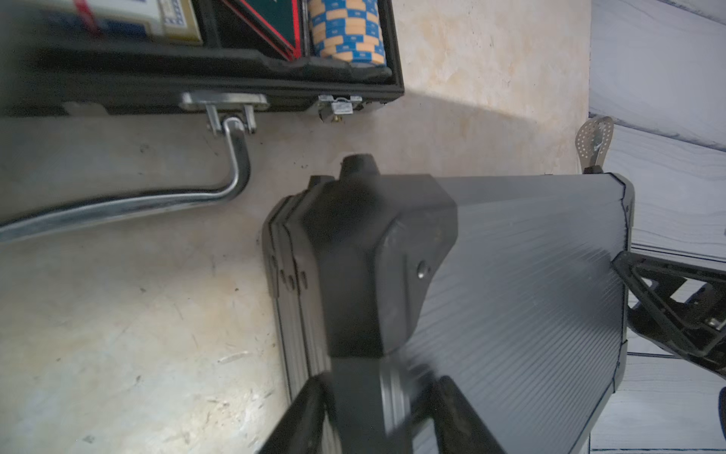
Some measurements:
In this picture, how far from the camera is pixel (113,88)?
1) 173 mm
2) 86 mm
2

From where this photo was taken, how far away is pixel (413,384)?
1) 78 mm
2) 29 mm
3) 48 mm
1

please estimate depth for pixel (161,101)
1) 59 mm
2) 167 mm
3) 280 mm
4) 99 mm
4

Checking: how far is pixel (411,371) from my camera right now?
1) 36 mm
2) 8 mm
3) 78 mm
4) 16 mm
3

